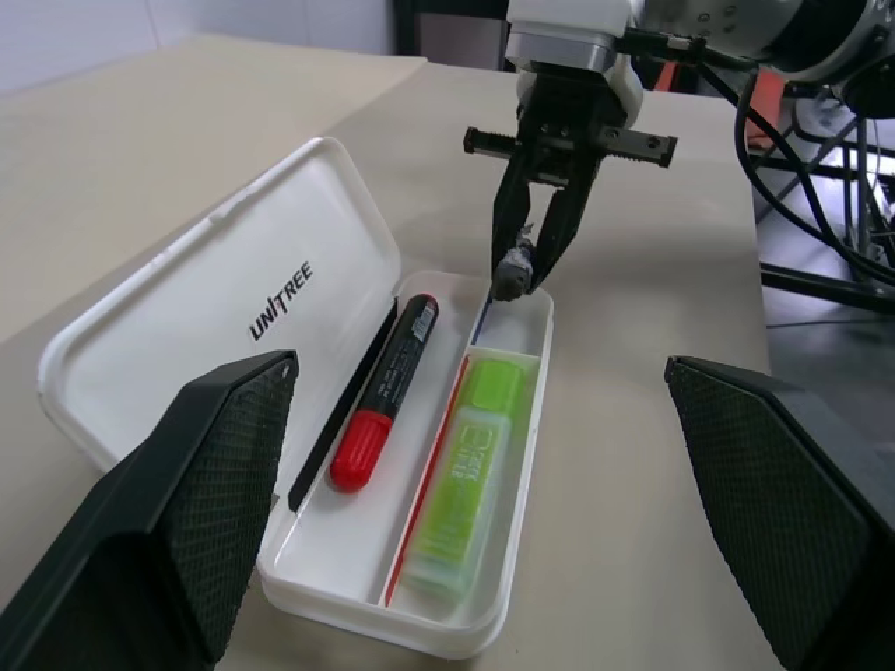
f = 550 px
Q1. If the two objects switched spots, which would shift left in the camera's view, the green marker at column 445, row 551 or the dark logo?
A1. The green marker.

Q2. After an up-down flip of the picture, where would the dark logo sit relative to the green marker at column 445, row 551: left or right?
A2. Left.

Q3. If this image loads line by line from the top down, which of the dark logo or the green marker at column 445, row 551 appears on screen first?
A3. The dark logo.

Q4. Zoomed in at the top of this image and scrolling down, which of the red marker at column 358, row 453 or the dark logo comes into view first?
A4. The dark logo.

